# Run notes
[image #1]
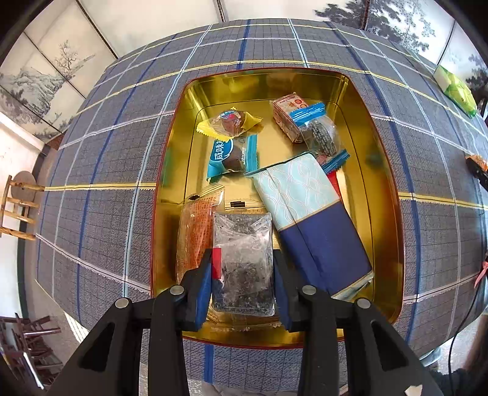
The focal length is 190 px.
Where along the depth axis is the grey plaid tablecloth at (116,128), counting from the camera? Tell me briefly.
Approximately 23.5 cm.
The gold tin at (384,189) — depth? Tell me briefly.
The camera is 11.6 cm from the gold tin at (384,189).
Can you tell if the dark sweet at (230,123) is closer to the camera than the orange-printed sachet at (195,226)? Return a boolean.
False
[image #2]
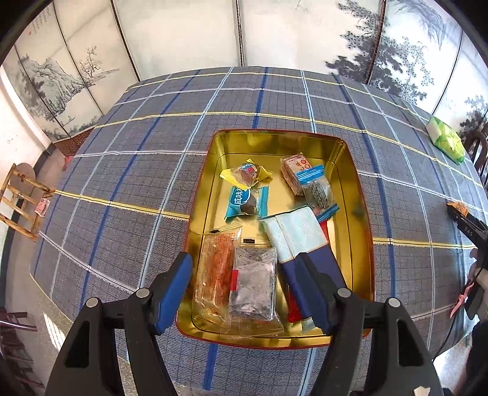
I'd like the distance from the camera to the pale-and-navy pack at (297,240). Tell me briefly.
Somewhere near 17.4 cm.
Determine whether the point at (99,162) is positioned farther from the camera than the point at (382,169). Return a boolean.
True
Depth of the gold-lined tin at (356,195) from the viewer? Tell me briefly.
18.5 cm, roughly.
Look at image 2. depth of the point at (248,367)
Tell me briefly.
It's roughly 14.2 cm from the lens.
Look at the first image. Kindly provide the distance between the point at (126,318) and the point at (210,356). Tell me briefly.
Straight line: 12.3 cm.
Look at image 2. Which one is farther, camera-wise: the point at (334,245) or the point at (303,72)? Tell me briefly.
The point at (303,72) is the more distant one.
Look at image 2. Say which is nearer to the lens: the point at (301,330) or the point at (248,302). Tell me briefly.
The closer one is the point at (248,302).
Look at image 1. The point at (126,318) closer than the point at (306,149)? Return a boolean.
True
